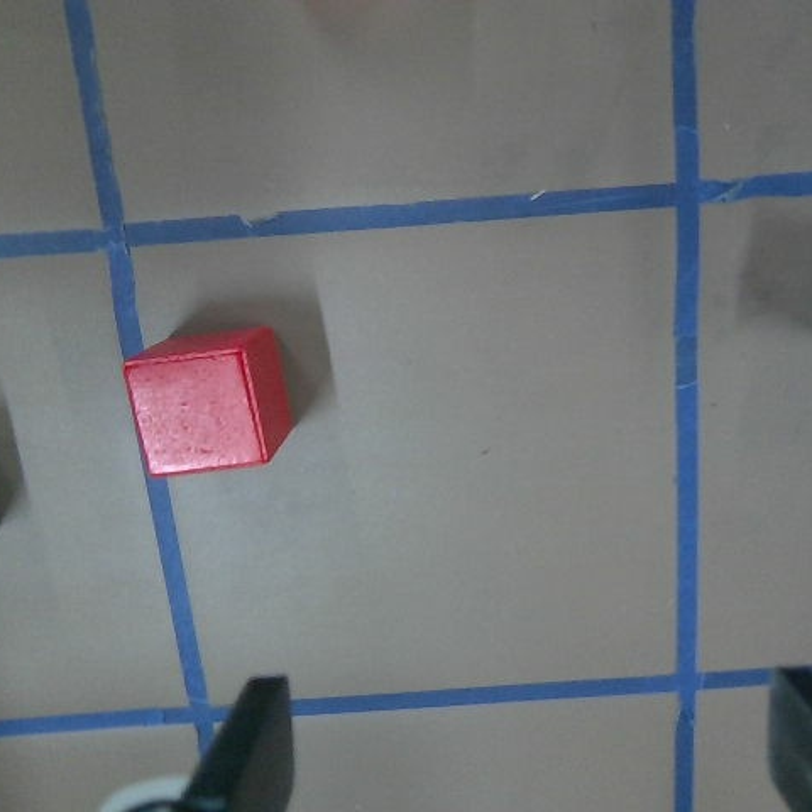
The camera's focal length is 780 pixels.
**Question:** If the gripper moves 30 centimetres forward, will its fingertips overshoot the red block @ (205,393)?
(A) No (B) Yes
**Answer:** (B)

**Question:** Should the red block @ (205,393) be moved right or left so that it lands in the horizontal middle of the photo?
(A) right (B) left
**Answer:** (A)

